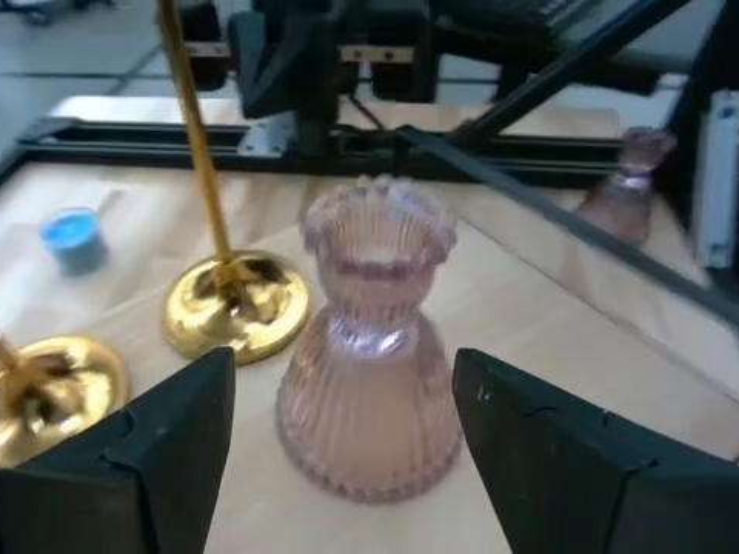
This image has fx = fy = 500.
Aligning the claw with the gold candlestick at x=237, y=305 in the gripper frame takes 3.8 centimetres left and 2.7 centimetres down.
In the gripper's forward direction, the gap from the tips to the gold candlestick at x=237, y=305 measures 10.1 centimetres.
